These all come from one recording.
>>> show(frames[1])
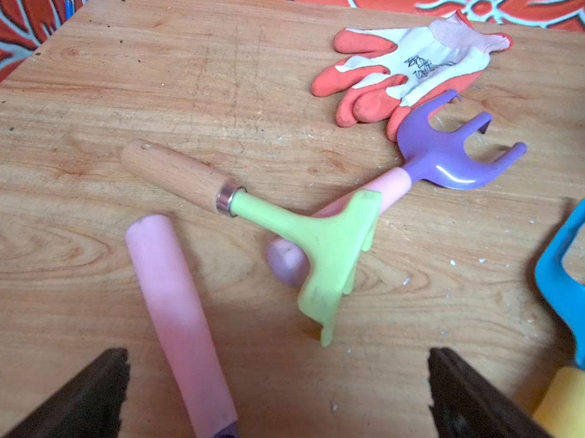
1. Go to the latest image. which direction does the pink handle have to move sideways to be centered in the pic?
Right
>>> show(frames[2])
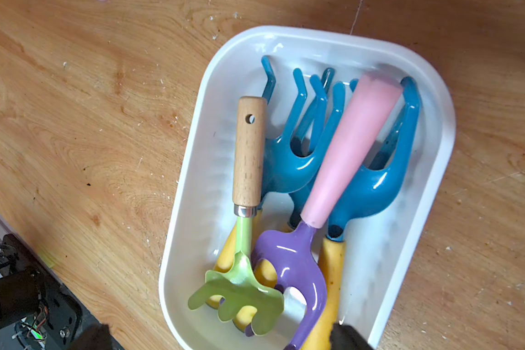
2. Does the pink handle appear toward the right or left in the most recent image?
Right
